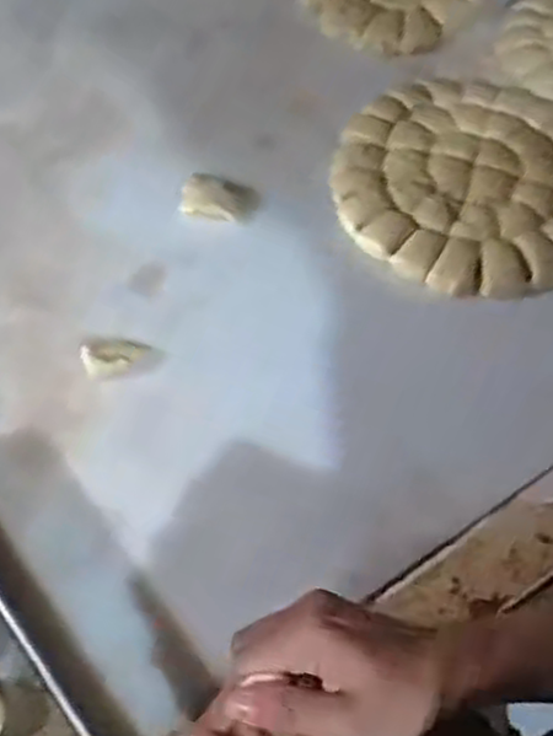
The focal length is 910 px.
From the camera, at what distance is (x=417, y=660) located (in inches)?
18.77

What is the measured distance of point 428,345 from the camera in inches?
33.09

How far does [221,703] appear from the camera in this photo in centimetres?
47.7

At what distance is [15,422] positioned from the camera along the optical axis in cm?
77.0

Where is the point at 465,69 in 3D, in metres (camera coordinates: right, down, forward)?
(0.208, -0.330, 1.013)

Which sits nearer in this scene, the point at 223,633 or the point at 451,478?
the point at 223,633

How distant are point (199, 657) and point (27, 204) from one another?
51.7cm

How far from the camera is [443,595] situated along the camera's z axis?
68.2 cm

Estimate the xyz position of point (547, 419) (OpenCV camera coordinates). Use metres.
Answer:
(0.245, 0.047, 0.830)

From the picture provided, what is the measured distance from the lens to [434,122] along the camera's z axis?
3.096 feet

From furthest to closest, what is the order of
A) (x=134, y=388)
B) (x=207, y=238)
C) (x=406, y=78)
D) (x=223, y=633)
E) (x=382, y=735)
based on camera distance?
(x=406, y=78) > (x=207, y=238) > (x=134, y=388) > (x=223, y=633) > (x=382, y=735)

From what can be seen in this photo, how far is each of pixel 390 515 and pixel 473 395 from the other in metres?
0.17

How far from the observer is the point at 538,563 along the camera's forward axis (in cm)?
68.9

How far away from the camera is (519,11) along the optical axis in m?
1.06

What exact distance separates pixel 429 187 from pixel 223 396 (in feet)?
0.97

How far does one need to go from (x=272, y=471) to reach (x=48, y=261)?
1.109ft

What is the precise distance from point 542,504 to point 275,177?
1.512ft

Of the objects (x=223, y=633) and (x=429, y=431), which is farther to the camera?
(x=429, y=431)

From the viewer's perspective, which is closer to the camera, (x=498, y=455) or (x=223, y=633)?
(x=223, y=633)

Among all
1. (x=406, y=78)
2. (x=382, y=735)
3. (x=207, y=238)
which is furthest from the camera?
(x=406, y=78)

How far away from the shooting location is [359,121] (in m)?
0.93

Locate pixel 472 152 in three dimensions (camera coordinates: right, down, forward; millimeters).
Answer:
(194, -213, 909)

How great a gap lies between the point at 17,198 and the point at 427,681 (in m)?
0.68
